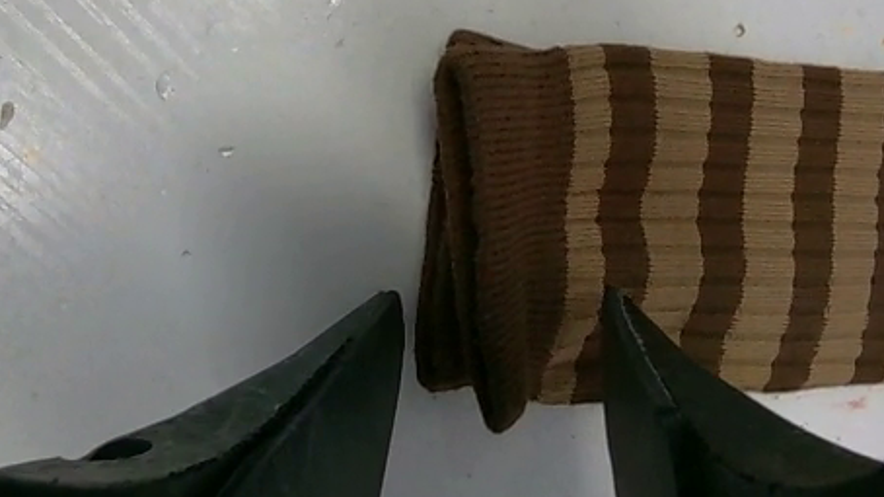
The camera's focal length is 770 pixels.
[request] For alignment with the brown-and-tan striped fabric sock, what lateral step should the arm take?
[reply] 7.4 centimeters right
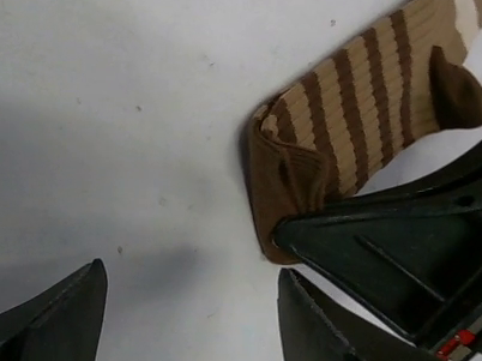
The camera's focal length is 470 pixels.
[request] For alignment with the brown-and-tan striped fabric sock, what lateral step should the arm take?
[reply] 10.2 centimeters right
